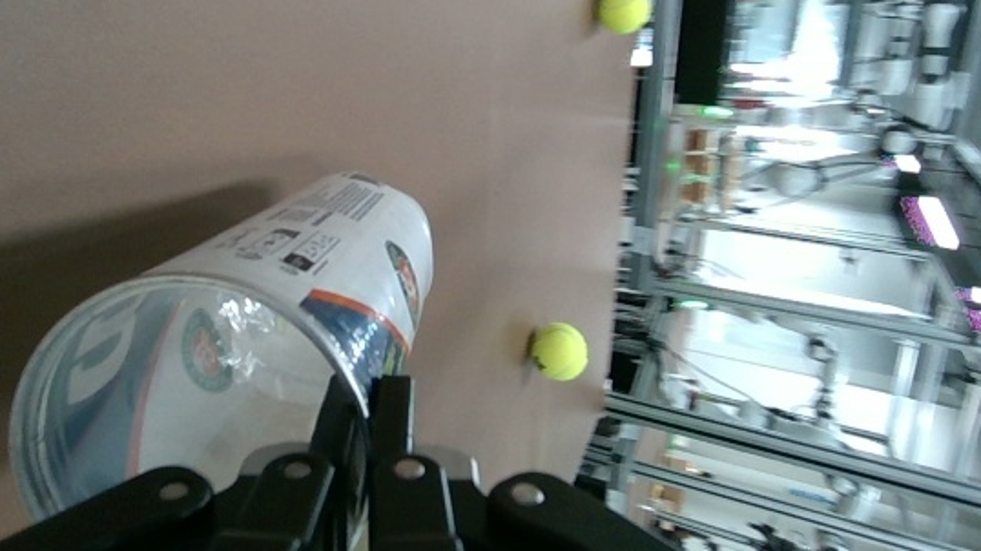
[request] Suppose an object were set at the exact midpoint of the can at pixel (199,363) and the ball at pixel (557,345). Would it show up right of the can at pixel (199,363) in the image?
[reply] yes
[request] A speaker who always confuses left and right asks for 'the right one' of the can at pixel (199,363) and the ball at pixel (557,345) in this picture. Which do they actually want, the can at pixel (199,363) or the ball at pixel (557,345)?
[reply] the can
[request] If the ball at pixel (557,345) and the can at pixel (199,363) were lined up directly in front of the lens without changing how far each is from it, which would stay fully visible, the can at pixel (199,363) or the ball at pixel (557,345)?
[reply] the can
